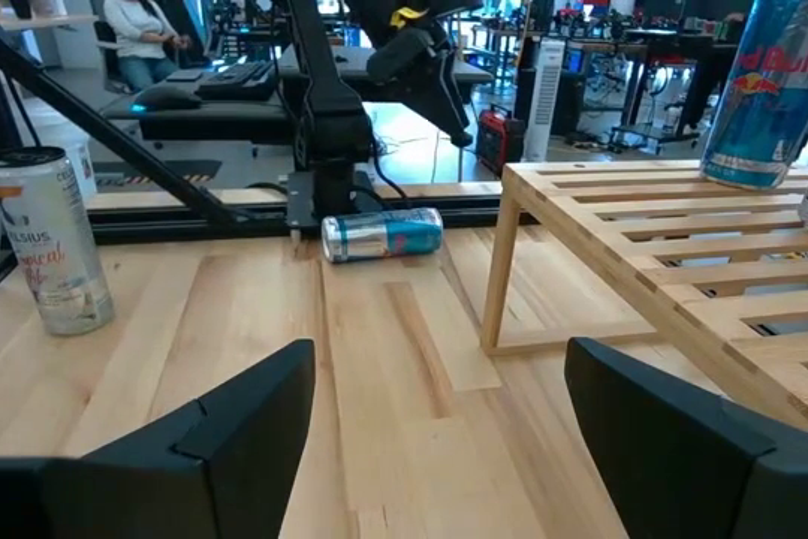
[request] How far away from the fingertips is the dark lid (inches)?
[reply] 16.5 inches in a straight line.
